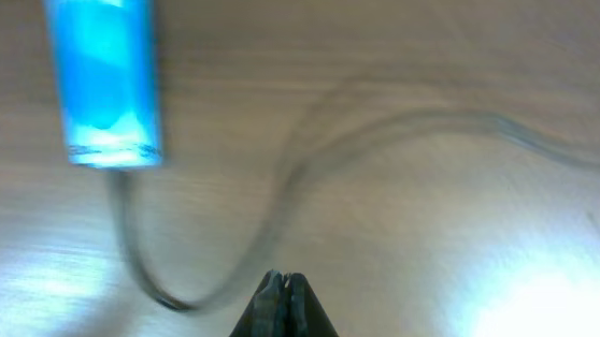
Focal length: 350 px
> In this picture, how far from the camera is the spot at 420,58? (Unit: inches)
About 9.2 in from the camera.
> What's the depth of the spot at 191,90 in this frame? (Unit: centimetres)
The depth is 27.3 cm.
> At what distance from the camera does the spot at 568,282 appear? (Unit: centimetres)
That's 22.7 cm.
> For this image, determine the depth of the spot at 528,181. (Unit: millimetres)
Maybe 227 mm.
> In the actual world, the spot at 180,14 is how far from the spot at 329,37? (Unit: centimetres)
~12.2 cm
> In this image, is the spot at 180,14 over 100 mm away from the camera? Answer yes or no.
yes
